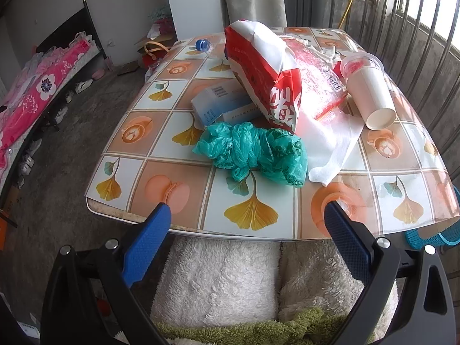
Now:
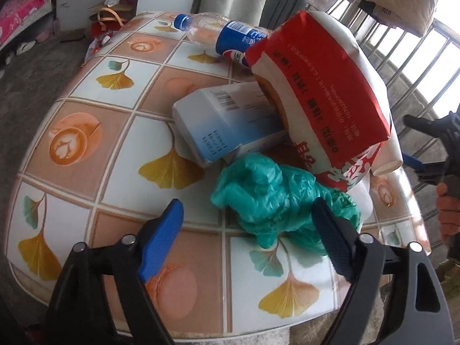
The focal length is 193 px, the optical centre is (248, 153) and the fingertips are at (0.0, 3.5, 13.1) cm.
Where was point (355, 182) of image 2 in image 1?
[293, 123]
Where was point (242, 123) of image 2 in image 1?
[227, 101]
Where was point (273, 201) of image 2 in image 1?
[220, 142]
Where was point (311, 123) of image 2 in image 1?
[254, 91]
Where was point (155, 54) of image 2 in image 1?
[186, 73]
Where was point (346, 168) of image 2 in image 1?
[273, 113]
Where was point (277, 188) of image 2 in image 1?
[225, 136]
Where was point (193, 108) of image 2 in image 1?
[201, 100]
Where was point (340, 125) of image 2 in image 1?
[262, 86]
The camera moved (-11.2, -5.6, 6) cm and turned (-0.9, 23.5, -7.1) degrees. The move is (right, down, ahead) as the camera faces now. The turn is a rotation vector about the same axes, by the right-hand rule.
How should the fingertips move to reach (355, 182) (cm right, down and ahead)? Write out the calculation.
In image 1: (293, 123)
Lens distortion: too large to triangulate
Depth ≈ 12.5 cm
Right of the camera ≈ 7.9 cm
Down from the camera ≈ 2.1 cm
From the fingertips = (right, down, depth) − fingertips = (7.9, 2.1, 12.5) − (0.0, 3.5, 13.1) = (7.9, -1.4, -0.6) cm
Between the fingers? no
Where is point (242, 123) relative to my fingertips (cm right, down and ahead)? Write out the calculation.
In image 1: (227, 101)
Lens distortion: small
With the camera's turn undone = (227, 101) rotated by (0.9, -23.5, 7.1) degrees = (146, 82)
Disparity in x = 146 − 242 = -96 px
Pixels from centre = 146 − 248 = -102 px
Depth = (focal length × move right − pixels from centre × move ahead) / disparity = (193 × (-11.2) − (-102) × 6) / (-96) = (-2161.6 − (-612)) / (-96) = -1549.6 / (-96) = 16.1 cm
Right of the camera = (x − centre x) × depth / focal length = (242 − 248) × 16.1 / 193 = -0.5 cm
Down from the camera = (y − centre y) × depth / focal length = (123 − 153) × 16.1 / 193 = -2.5 cm
From the fingertips = (right, down, depth) − fingertips = (-0.5, -2.5, 16.1) − (0.0, 3.5, 13.1) = (-0.5, -6.0, 3.0) cm
Between the fingers? no
